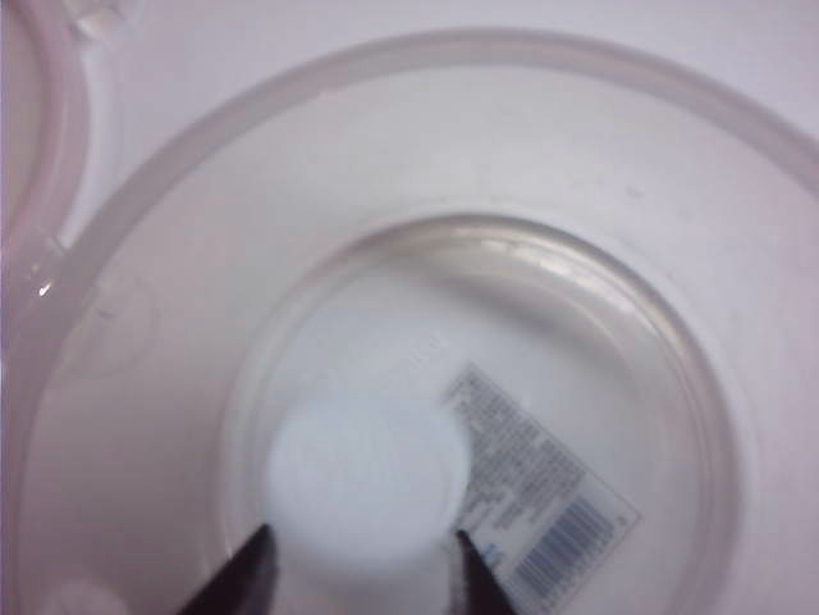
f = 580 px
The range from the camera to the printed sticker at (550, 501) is 6 inches.
